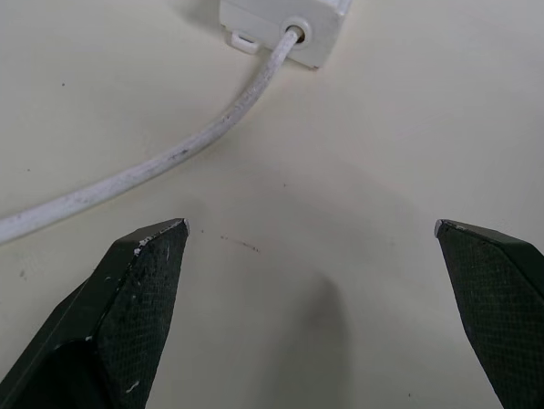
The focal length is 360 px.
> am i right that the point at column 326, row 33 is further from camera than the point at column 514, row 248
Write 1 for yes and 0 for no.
1
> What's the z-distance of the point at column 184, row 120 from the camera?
13 centimetres.
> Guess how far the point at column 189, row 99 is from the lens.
14 centimetres.
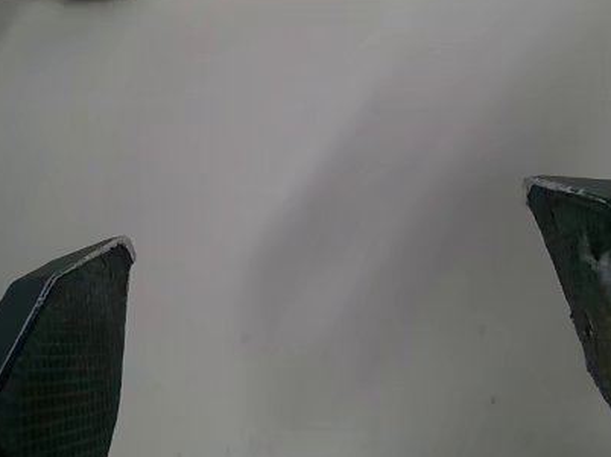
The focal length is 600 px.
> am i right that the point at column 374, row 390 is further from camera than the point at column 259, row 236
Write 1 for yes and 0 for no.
0
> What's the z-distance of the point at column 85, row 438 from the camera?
8 centimetres.
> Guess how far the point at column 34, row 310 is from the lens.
7 centimetres.
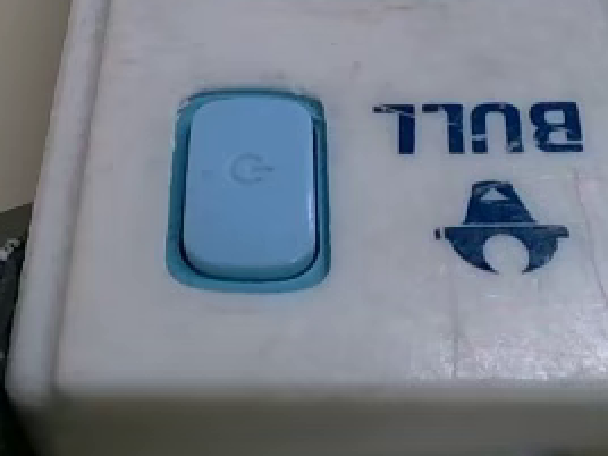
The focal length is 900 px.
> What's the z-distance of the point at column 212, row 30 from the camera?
9 centimetres.
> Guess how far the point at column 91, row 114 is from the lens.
8 centimetres.
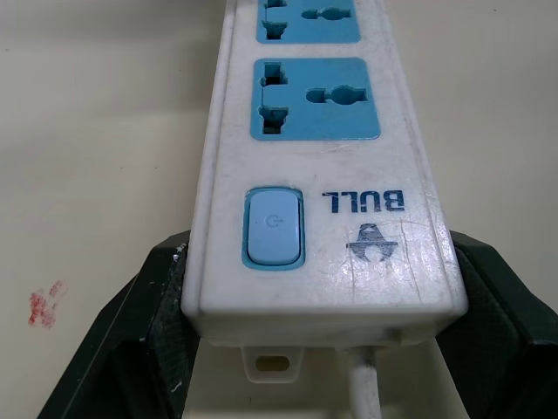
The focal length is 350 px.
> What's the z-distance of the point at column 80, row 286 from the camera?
10 centimetres.
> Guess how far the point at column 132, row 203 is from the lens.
12 centimetres.
